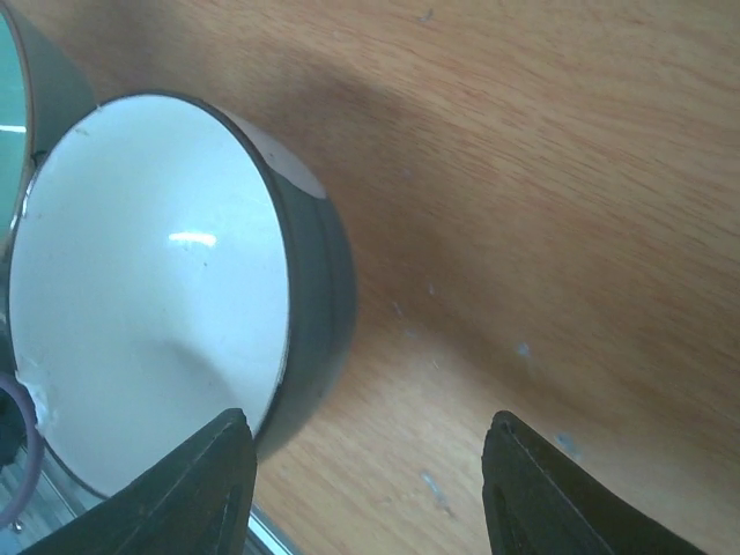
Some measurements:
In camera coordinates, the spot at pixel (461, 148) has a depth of 14.8 centimetres.
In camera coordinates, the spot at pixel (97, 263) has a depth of 16.0 centimetres.
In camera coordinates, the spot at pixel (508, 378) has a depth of 14.1 centimetres.
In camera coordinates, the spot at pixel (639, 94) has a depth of 12.6 centimetres.
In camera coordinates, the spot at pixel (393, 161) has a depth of 15.8 centimetres.
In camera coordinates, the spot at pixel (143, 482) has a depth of 6.2 centimetres.
